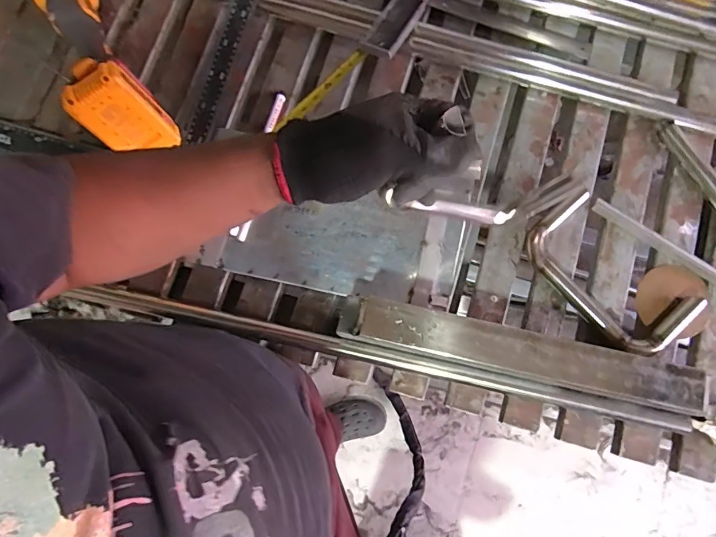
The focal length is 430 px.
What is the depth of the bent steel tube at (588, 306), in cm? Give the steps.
Opposite edges: (541, 210), (685, 336)
Physical size ≈ 25.6 cm
Size in the image = √((685 − 541)² + (336 − 210)²) = 191 px
Distance from the camera = focal length × physical size ÷ size in the image = 430 × 25.6 ÷ 191 = 57.6 cm
